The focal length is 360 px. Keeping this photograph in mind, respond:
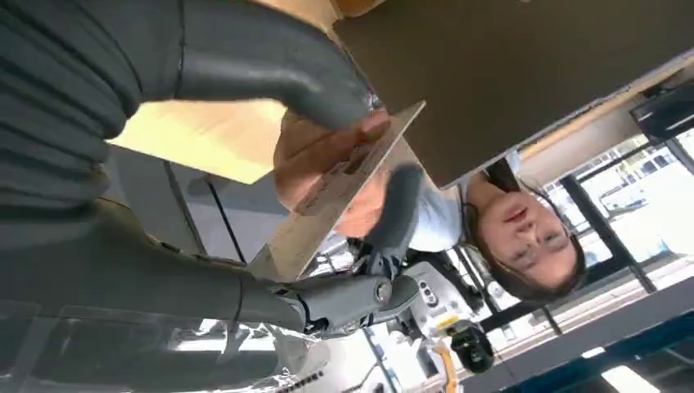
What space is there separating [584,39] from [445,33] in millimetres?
112

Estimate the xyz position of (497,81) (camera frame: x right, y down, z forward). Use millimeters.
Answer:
(121, -95, 283)

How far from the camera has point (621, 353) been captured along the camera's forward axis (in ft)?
10.893

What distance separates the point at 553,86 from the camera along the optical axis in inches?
10.31

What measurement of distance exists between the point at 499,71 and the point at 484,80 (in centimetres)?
1.3

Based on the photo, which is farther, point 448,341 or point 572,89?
point 448,341

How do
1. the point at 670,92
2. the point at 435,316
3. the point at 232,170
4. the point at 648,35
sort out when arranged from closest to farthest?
the point at 648,35 < the point at 232,170 < the point at 435,316 < the point at 670,92

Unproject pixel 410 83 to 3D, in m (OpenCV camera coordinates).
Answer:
(0.056, -0.104, 0.317)

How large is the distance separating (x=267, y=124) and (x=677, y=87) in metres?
3.126

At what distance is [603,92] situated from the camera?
246 millimetres

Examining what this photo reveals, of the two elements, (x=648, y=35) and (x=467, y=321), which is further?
(x=467, y=321)

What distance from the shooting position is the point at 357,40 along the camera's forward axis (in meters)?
0.371

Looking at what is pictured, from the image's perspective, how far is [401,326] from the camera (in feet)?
6.280

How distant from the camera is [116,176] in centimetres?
110.1

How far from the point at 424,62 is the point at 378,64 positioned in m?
0.046

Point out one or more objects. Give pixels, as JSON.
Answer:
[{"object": "card", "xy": [344, 192]}]

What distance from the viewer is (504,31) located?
0.982 ft

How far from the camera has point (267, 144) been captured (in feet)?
1.891
